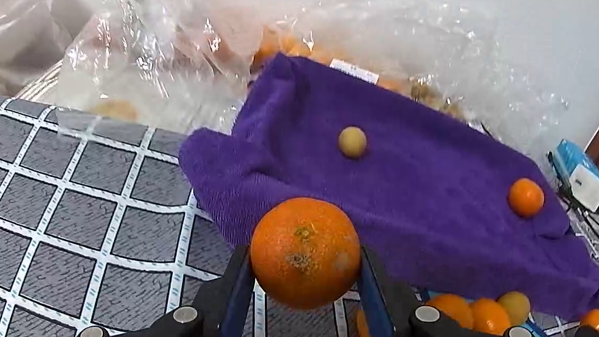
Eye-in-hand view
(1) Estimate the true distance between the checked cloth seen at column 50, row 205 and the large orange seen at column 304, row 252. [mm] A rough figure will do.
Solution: about 150 millimetres
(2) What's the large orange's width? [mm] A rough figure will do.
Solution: about 38 millimetres
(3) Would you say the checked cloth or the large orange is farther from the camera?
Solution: the checked cloth
